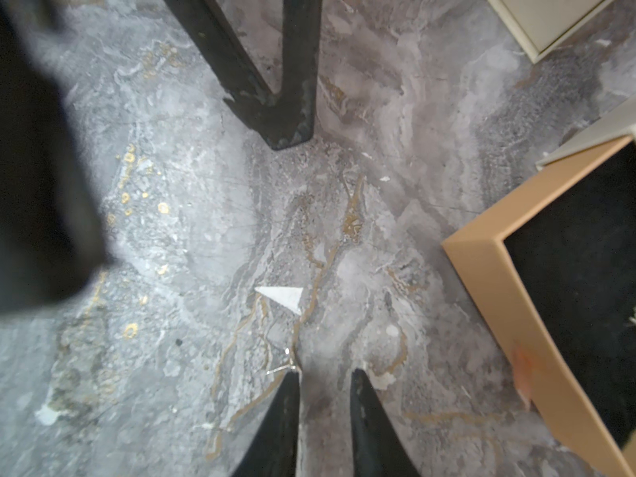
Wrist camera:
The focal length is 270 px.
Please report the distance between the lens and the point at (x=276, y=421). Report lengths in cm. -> 7.2 centimeters from the camera.
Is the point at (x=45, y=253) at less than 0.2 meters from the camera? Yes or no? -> yes
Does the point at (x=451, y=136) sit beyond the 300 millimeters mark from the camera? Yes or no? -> no
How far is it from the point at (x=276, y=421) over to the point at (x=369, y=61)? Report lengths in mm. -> 130 millimeters or so.
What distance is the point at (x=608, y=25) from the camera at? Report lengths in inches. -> It's 4.8 inches away.
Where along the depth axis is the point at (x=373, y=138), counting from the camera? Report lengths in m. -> Around 0.114 meters.
